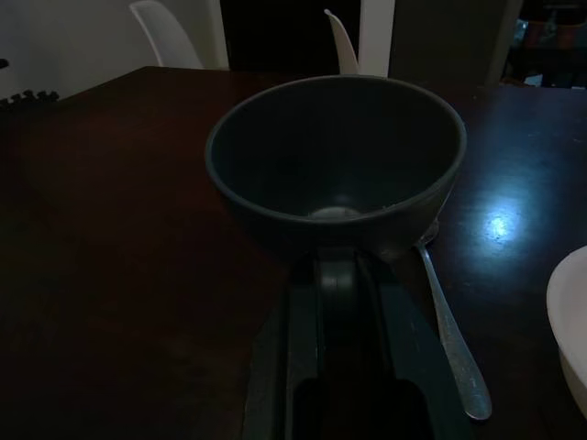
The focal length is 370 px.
How far is the handle at (449, 329) to the point at (348, 250), in centimeters?
=> Approximately 13.1 cm.
Would you say the handle at (449, 329) sits under 40 cm away from the camera?
=> Yep.
So how far away from us is the point at (212, 402) in this picture, in centimeters?
=> 17.5 cm, roughly.
Could you estimate how far the point at (520, 381) is from the camera, in centimeters?
=> Close to 17.8 cm.
How far into the scene is the point at (27, 285), counting from the camera, in centimeters?
=> 25.1 cm.
The point at (348, 250) vs the point at (519, 404), which is nearer the lens?
=> The point at (348, 250) is closer.
